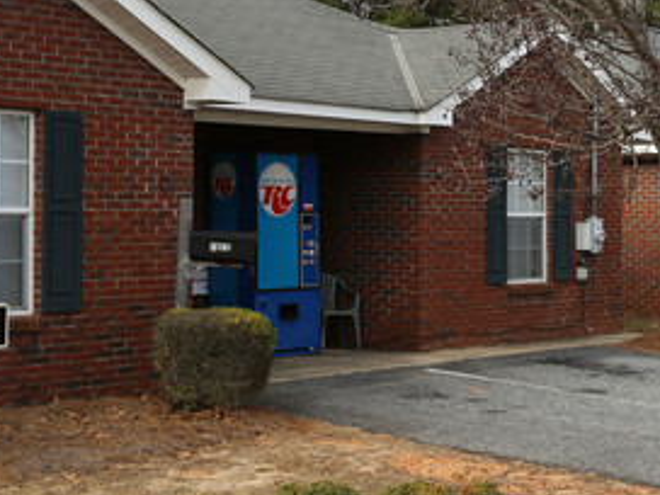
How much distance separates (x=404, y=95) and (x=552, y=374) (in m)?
3.79

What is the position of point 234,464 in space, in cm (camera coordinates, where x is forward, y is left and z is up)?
(950, 68, -156)

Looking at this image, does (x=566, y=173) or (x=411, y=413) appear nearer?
(x=411, y=413)

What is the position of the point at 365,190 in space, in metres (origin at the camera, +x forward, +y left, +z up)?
(16.12, -0.45, 0.72)

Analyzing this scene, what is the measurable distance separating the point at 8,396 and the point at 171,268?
6.38 ft

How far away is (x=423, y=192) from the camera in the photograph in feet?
50.9

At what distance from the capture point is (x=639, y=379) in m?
13.8

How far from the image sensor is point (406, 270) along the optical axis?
15737 millimetres

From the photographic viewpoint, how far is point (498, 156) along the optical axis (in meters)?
9.30

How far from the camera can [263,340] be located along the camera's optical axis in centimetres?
1138

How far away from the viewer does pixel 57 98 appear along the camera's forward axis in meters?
11.3

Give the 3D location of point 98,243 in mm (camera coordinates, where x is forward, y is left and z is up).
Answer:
(11680, 2033, 42)

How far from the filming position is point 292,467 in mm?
9350

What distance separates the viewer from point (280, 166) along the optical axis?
15.2 m

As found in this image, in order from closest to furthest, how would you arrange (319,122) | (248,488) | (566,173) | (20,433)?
1. (248,488)
2. (20,433)
3. (319,122)
4. (566,173)

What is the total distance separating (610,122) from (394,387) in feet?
20.6

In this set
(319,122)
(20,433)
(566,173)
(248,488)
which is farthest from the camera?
(566,173)

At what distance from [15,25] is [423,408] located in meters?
4.94

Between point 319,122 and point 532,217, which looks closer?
point 319,122

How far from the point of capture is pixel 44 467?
9.24 metres

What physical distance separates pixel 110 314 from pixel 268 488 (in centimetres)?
367

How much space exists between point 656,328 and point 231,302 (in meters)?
7.29

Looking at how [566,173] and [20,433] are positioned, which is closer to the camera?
[20,433]
